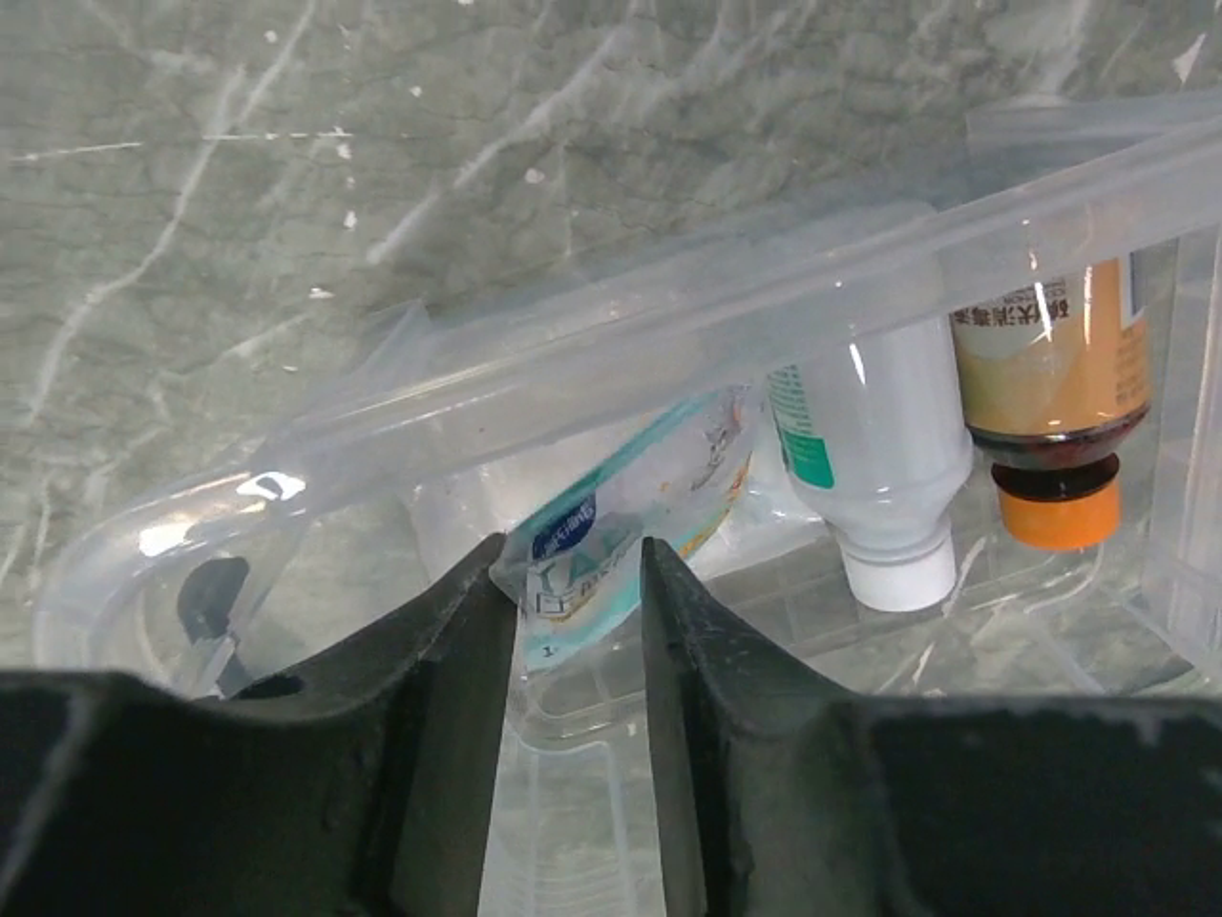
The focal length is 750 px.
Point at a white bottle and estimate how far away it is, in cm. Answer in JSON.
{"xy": [867, 459], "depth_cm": 17.5}
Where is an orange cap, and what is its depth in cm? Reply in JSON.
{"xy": [1060, 516], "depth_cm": 19.2}
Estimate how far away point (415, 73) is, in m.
0.174
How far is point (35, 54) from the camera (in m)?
0.166
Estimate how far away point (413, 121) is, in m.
0.178
